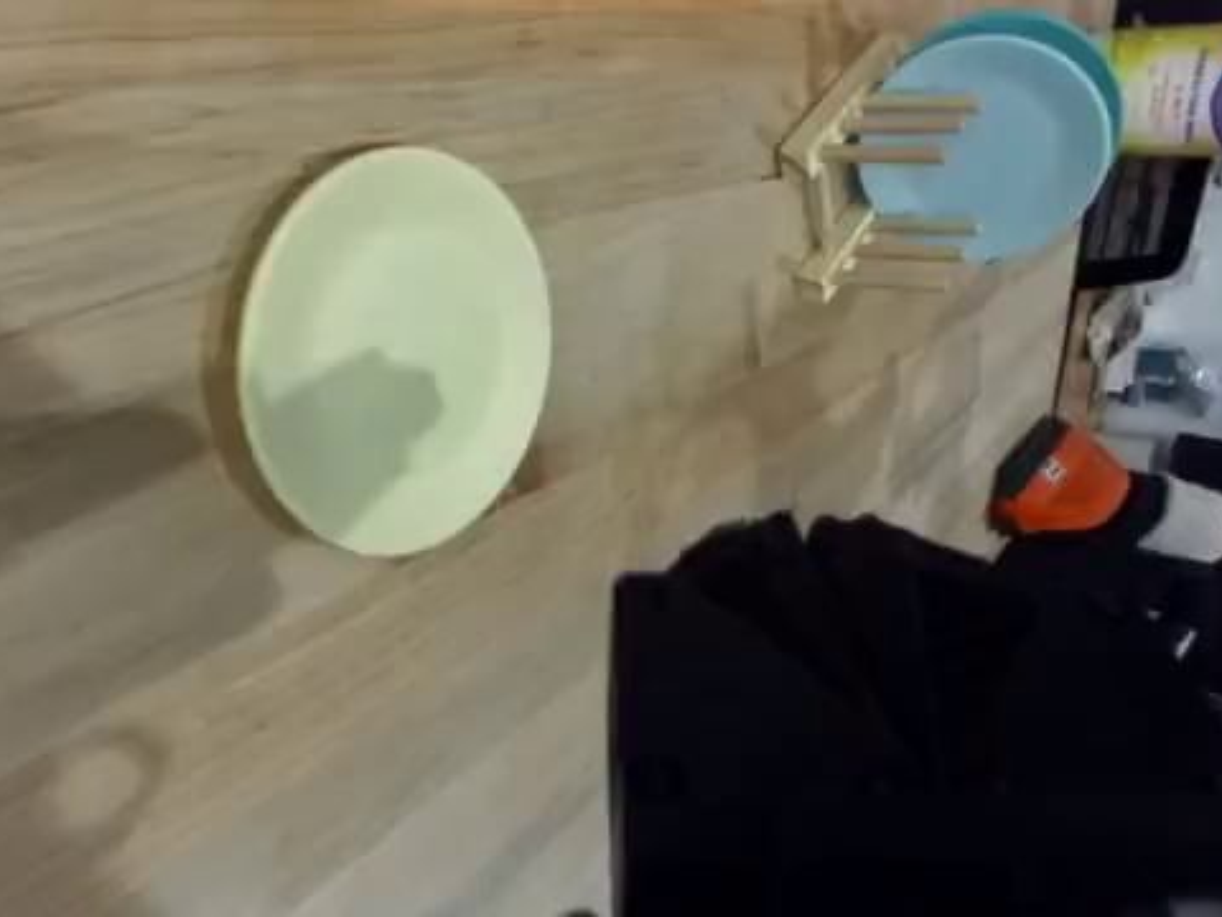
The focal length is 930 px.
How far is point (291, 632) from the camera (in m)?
0.256
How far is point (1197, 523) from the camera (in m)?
1.687
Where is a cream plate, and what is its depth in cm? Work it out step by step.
Pixel: (398, 342)
Edges: (393, 149), (393, 554)
Span in pixels = 554 − 149 = 405 px
Real span ≈ 11.3 cm
Distance = focal length × real span / span in pixels = 930 × 11.3 / 405 = 25.9 cm
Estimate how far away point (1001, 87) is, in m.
0.427
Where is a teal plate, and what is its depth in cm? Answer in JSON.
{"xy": [1019, 174], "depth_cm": 45.0}
